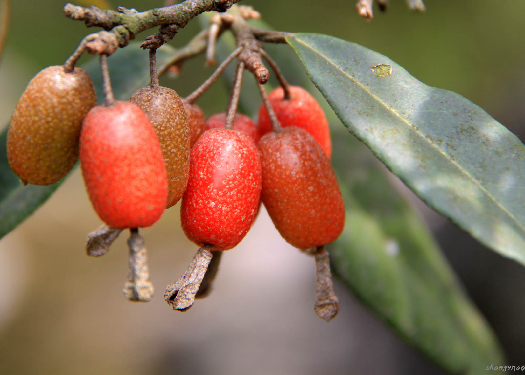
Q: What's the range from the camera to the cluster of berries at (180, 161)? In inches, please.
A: Approx. 3.2 inches.
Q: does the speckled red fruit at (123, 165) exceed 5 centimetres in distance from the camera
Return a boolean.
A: True
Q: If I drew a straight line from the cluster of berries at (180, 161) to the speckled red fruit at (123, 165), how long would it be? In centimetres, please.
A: Approx. 1.0 centimetres.
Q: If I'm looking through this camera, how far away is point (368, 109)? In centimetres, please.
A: Approx. 8.4 centimetres.
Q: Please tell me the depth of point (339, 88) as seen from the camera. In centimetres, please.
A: Approx. 8.6 centimetres.
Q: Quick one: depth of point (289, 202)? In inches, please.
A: Approx. 3.5 inches.
